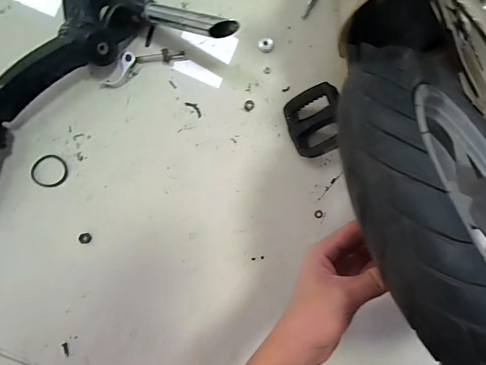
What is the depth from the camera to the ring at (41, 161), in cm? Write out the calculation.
Edge pixels: (30, 171), (68, 171)
Physical span parallel to the image plane ≈ 5.0 cm
Span in pixels = 68 - 30 = 38 px
Focal length ≈ 310 px
Distance from the camera = focal length · physical span / span in pixels = 310 · 5.0 / 38 = 40.8 cm
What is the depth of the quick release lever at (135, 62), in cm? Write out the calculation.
Edge pixels: (100, 85), (183, 51)
Physical span parallel to the image plane ≈ 11.5 cm
Span in pixels = √((183 - 100)² + (85 - 51)²) = 90 px
Distance from the camera = focal length · physical span / span in pixels = 310 · 11.5 / 90 = 39.6 cm
